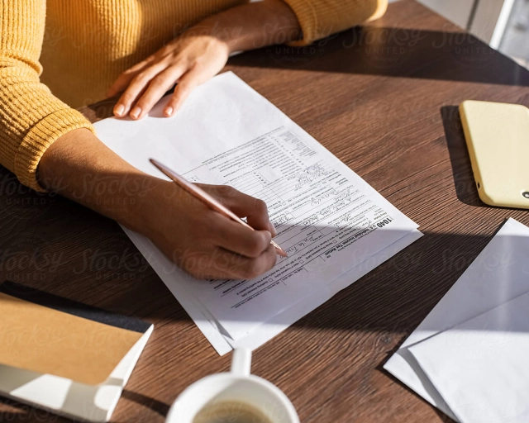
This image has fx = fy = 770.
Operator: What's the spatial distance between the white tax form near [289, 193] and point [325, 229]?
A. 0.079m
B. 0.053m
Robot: B
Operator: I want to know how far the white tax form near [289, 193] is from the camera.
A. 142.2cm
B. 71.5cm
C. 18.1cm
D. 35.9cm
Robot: B
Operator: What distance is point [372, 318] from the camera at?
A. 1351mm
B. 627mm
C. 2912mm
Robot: B
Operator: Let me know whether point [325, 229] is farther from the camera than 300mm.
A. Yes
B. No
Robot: A
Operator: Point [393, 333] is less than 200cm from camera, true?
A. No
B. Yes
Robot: B
